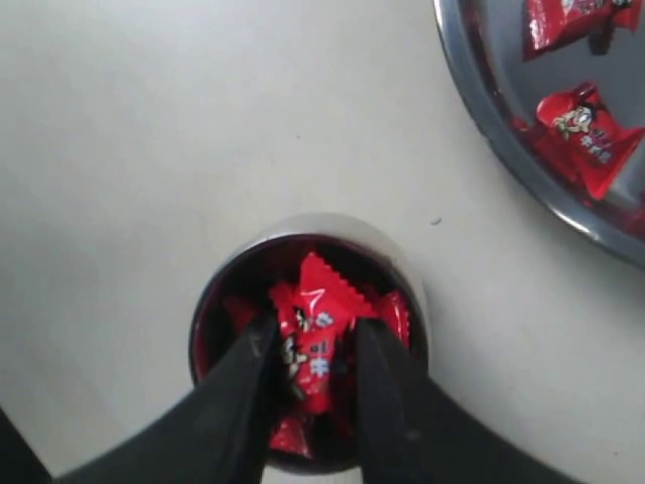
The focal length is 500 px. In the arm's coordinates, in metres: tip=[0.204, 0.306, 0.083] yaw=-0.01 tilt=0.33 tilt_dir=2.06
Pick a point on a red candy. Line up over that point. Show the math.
Red candy: pixel (558, 22)
Where the gripper would land: (319, 353)
Gap right in the image ≈ 0.075 m
Gap up in the image ≈ 0.104 m
Image right, in the arm's axes = (cos(yaw), sin(yaw)) = (cos(-0.01), sin(-0.01)) = (1.000, -0.010)
Image up, in the arm's axes = (-sin(yaw), cos(yaw)) = (0.010, 1.000)
Move = gap right × image right + gap up × image up = 0.075 × (1.000, -0.010) + 0.104 × (0.010, 1.000) = (0.076, 0.103) m
New position = tip + move = (0.204, 0.306) + (0.076, 0.103) = (0.280, 0.409) m
Length of the move = √(0.076² + 0.103²) = 0.128 m
Already lined up (within 0.02 m)? 0.128 ≥ 0.02, so no
